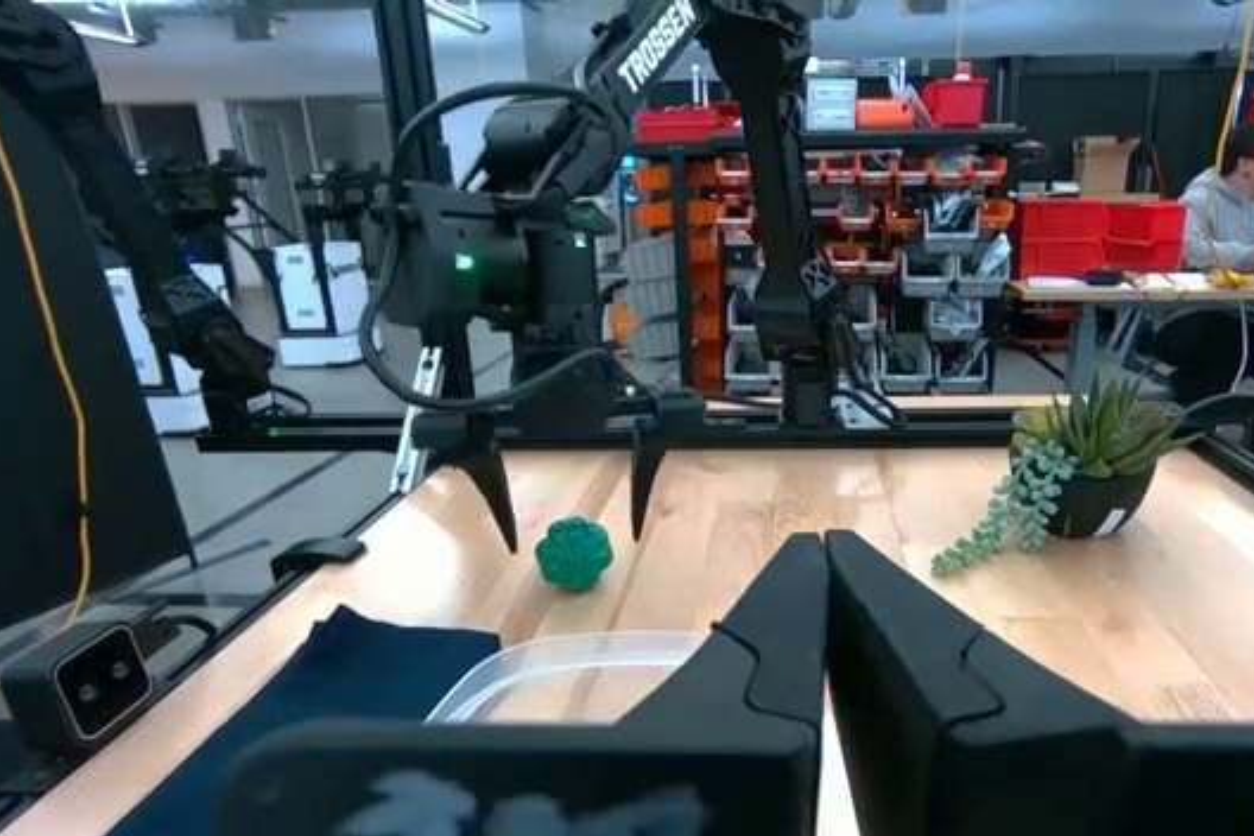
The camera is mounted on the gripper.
The distance from the camera to the navy cloth located at x=374, y=668 is 38.8 cm.
The straight-line distance between the navy cloth located at x=374, y=668 and the dark green rounded toy pepper located at x=575, y=554 is 12.8 cm.
The estimated width of the dark green rounded toy pepper is 4.1 cm.
